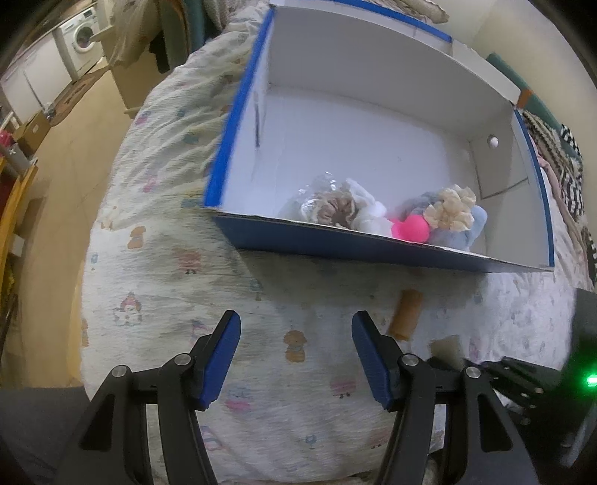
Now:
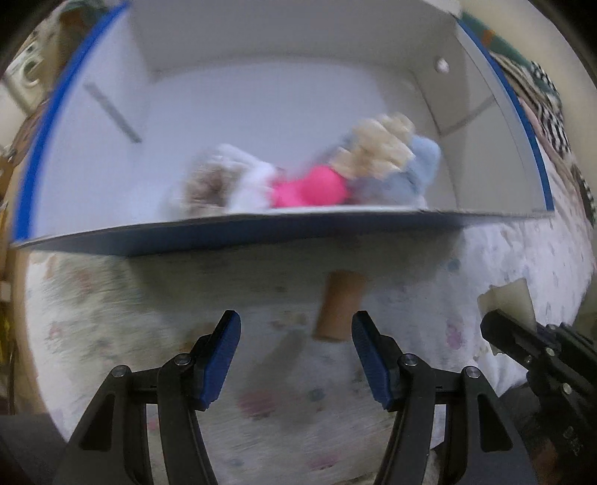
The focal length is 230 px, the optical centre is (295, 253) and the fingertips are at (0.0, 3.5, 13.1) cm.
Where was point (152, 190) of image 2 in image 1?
[273, 196]
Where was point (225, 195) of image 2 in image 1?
[349, 220]
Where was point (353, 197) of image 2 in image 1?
[429, 239]
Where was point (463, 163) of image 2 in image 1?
[496, 223]
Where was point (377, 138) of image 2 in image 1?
[456, 205]
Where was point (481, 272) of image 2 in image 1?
[496, 308]
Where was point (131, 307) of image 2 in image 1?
[246, 294]
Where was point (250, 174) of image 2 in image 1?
[371, 209]
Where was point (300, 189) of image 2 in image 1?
[403, 228]
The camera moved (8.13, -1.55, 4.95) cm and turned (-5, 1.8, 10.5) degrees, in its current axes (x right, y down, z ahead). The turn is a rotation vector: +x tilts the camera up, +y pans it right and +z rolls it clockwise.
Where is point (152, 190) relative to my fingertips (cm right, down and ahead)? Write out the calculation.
Same point in image 1: (273, 196)
Lens distortion: too large to triangulate
Estimated depth ≈ 16.2 cm
Right of the camera ≈ -12.2 cm
Down from the camera ≈ -5.4 cm
Offset = (right, down, depth) - fingertips = (-12.2, -5.4, 16.2) - (0.0, 3.5, 13.1) = (-12.2, -8.9, 3.1) cm
Would closing now pinch that exact spot? no
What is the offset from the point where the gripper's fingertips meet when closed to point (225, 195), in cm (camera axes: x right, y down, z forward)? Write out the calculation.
Same point in image 1: (349, 220)
Lens distortion: small
With the camera's turn undone = (349, 220) rotated by (5, -1.8, -10.5) degrees = (334, 191)
Disparity in x = 334 - 225 = 109 px
Pixels from centre = 334 - 295 = 39 px
Depth = (focal length × move right - pixels from centre × move ahead) / disparity = (230 × 8.13 - 39 × 4.95) / 109 = (1869.9 - 193.05) / 109 = 1676.85 / 109 = 15.4 cm
Right of the camera ≈ -5.0 cm
Down from the camera ≈ -4.1 cm
Offset = (right, down, depth) - fingertips = (-5.0, -4.1, 15.4) - (0.0, 3.5, 13.1) = (-5.0, -7.6, 2.3) cm
Would closing now pinch that exact spot? no
